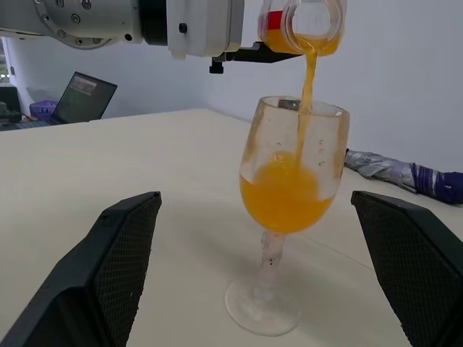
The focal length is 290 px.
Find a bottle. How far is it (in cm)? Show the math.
Position in the image: (291, 24)
Opposite edges: (258, 28), (343, 28)
Span in pixels = 343 - 258 = 85 px
Physical span ≈ 5.9 cm
Depth = focal length · physical span / span in pixels = 290 · 5.9 / 85 = 20.1 cm
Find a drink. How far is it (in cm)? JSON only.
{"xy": [282, 200], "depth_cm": 19.2}
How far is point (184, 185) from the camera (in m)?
0.424
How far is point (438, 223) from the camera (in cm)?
7.1
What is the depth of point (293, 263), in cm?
29.6
